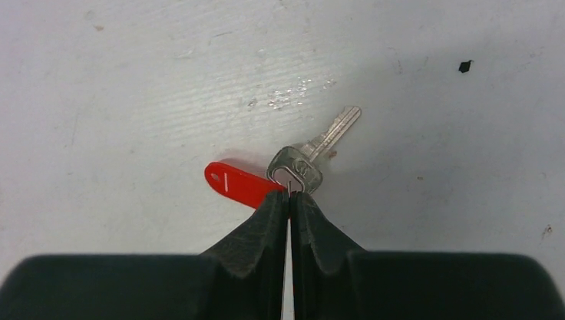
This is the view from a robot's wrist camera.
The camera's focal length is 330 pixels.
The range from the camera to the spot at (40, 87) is 18.0 centimeters.
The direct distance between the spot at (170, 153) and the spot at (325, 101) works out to 8.4 centimeters.
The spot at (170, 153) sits 17.5 centimeters from the camera.
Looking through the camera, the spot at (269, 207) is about 11.9 centimeters away.
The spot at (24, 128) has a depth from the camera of 18.6 centimeters.
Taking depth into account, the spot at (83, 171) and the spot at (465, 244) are 20.3 centimeters apart.
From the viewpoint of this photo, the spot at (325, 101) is 15.9 centimeters away.
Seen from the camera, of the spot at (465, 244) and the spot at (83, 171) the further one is the spot at (83, 171).
